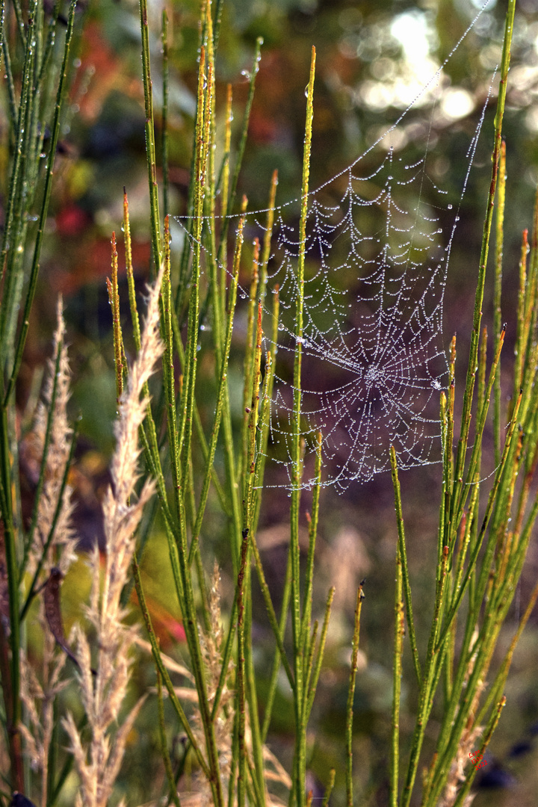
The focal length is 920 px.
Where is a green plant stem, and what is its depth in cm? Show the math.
Pixel: (405, 565)
Edges: (392, 445), (419, 684)
Span in the image = √((419 − 392)² + (684 − 445)²) = 241 px
Real span ≈ 11.3 cm
Depth = focal length × real span ÷ span in the image = 920 × 11.3 ÷ 241 = 43.1 cm
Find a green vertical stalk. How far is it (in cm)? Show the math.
Pixel: (498, 298)
Edges: (495, 462), (503, 140)
Span in the image = √((503 − 495)² + (462 − 140)²) = 322 px
Real span ≈ 17.3 cm
Depth = focal length × real span ÷ span in the image = 920 × 17.3 ÷ 322 = 49.4 cm
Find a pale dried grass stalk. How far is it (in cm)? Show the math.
Pixel: (54, 462)
Edges: (48, 569), (60, 298)
Span in the image = √((60 − 48)² + (569 − 298)²) = 271 px
Real span ≈ 16.2 cm
Depth = focal length × real span ÷ span in the image = 920 × 16.2 ÷ 271 = 55.0 cm
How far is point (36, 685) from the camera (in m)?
0.542
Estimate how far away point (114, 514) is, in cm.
40.7
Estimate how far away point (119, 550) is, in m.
0.409
